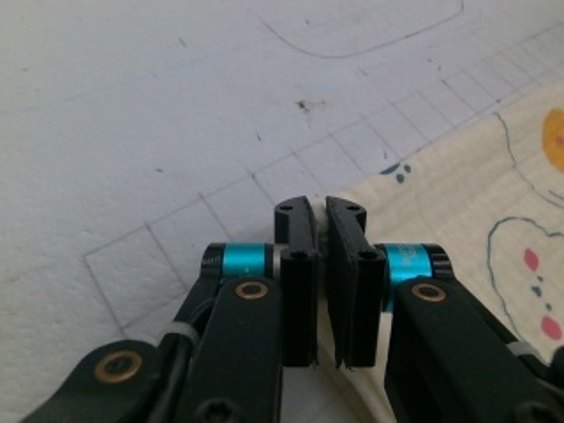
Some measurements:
point (346, 219) further from lens than point (120, 147)
Answer:
No
Is point (138, 259) or is point (43, 383) the farther one from the camera?
Answer:
point (138, 259)
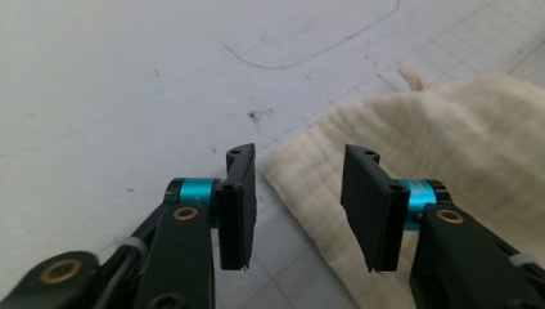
point (301, 262) further from lens than point (307, 139)
Answer:
No
Is point (409, 40) or is point (145, 75) the farther one from the camera?
Answer:
point (409, 40)
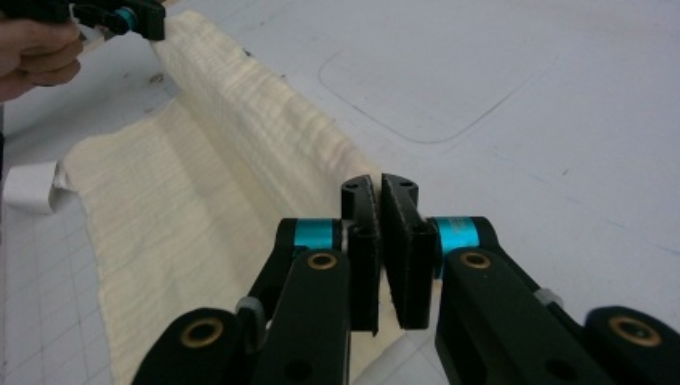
point (169, 81) further from lens than point (141, 170)
Answer:
Yes
Is point (92, 85) or is point (116, 164) the farther one from the camera?
Answer:
point (92, 85)
